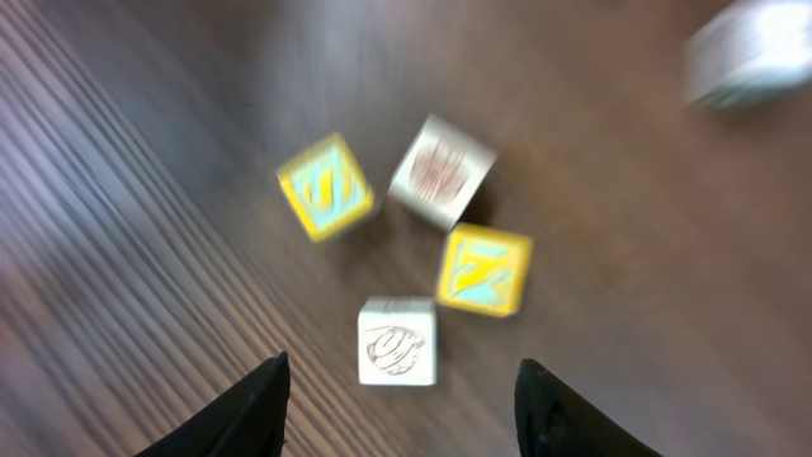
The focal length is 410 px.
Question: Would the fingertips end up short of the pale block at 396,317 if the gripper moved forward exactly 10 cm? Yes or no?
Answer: No.

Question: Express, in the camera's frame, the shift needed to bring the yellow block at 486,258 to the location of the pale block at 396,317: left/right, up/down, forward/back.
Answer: Left 3.5 cm / down 2.4 cm / forward 0.3 cm.

